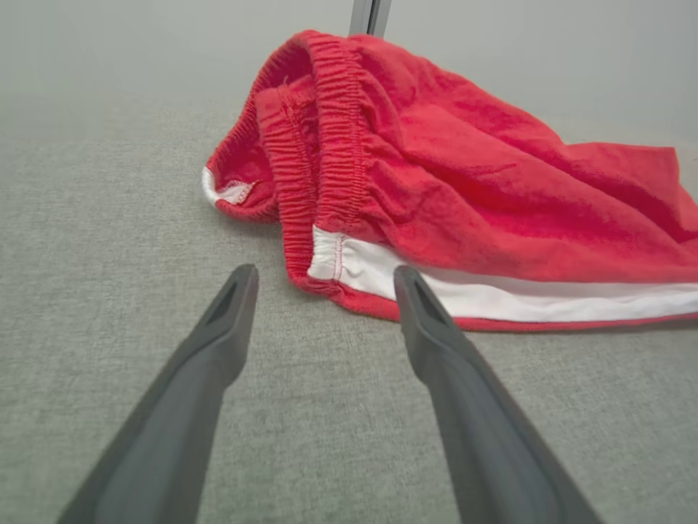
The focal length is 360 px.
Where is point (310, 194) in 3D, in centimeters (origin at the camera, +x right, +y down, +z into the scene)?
(-1.7, -3.0, 15.5)

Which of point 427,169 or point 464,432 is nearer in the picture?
point 464,432

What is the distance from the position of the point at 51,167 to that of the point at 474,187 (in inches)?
9.53

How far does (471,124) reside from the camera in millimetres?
209

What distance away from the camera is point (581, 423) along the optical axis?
145mm

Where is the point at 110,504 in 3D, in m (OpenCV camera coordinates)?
(-0.034, 0.035, 0.049)

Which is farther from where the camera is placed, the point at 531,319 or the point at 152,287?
the point at 531,319

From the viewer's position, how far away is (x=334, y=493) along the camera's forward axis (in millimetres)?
115

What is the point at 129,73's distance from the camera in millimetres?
539

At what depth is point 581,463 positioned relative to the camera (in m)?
0.135

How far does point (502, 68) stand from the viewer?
67.7 cm

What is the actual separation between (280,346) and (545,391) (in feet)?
0.366

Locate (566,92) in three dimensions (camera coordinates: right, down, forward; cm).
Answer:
(45.3, -35.5, 73.8)

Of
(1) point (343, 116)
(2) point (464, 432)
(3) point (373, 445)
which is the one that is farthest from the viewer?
(1) point (343, 116)

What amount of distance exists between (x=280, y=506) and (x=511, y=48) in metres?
0.789

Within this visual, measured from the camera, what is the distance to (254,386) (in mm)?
131

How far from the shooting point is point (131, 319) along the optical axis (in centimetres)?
14.0

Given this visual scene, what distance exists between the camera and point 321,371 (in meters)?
0.139

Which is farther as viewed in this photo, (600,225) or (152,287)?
(600,225)

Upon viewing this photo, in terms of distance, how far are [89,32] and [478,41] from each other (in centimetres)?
63.7

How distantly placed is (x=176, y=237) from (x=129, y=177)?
0.214ft

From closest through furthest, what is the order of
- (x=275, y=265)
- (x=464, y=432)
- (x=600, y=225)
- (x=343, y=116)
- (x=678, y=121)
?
(x=464, y=432), (x=343, y=116), (x=275, y=265), (x=600, y=225), (x=678, y=121)

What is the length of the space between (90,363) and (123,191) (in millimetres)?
107
